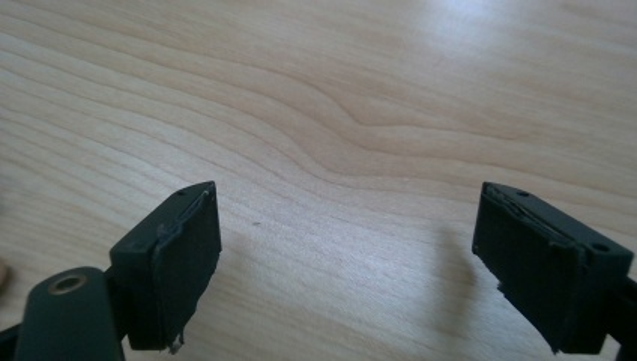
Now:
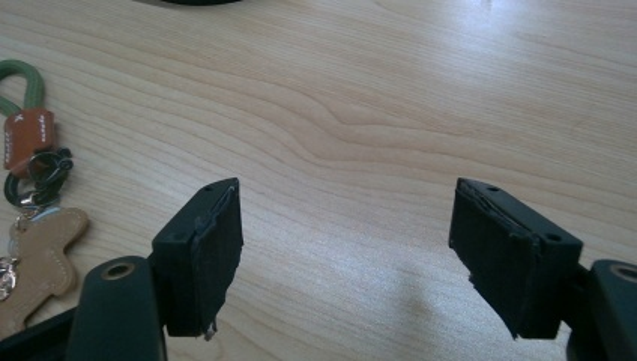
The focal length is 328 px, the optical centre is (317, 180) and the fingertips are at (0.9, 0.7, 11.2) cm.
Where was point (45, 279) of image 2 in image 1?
out of view
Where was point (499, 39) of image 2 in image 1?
[544, 13]
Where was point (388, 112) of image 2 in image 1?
[417, 108]
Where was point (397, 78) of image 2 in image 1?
[425, 63]
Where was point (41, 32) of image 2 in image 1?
out of view
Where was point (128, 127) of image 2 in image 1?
[70, 129]
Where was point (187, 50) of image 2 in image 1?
[149, 24]
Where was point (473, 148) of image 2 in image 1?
[531, 156]
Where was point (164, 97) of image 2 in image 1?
[120, 87]
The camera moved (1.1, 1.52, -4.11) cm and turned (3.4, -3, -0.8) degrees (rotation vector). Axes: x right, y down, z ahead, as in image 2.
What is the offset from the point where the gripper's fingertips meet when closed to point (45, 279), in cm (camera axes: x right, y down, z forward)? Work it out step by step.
Same point in image 1: out of view, so can't triangulate
Depth: about 13.2 cm
Right of the camera: about -11.1 cm
Down from the camera: about 4.0 cm
Offset = (right, down, depth) - fingertips = (-11.1, 4.0, 13.2) - (0.9, 0.7, 11.2) = (-12.0, 3.3, 2.0) cm
Is that point where the fingertips would close? no
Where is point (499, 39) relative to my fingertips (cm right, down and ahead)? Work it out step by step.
Same point in image 1: (544, 13)
Lens distortion: small
Corrected for the turn = (544, 13) rotated by (-3.4, 3, 0.8) degrees = (566, 34)
Shift in x = 566 - 499 = 67 px
Pixels from centre = 566 - 317 = 249 px
Depth = (focal length * move right - pixels from centre * move ahead) / shift = (328 * 1.1 - 249 * (-4.11)) / 67 = (360.8 - (-1023.39)) / 67 = 1384.19 / 67 = 20.7 cm
Right of the camera = (x - centre x) * depth / focal length = (499 - 317) * 20.7 / 328 = 11.5 cm
Down from the camera = (y - centre y) * depth / focal length = (39 - 180) * 20.7 / 328 = -8.9 cm
Offset = (right, down, depth) - fingertips = (11.5, -8.9, 20.7) - (0.9, 0.7, 11.2) = (10.6, -9.6, 9.5) cm
Is that point where the fingertips would close? no
